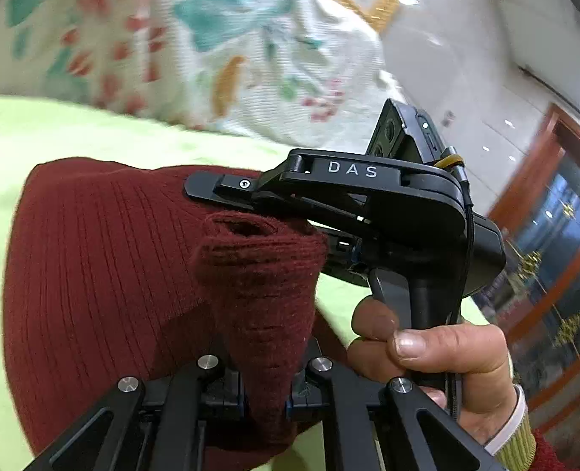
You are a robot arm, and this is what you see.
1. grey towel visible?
no
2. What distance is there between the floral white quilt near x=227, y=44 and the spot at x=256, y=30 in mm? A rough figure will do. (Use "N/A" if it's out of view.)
65 mm
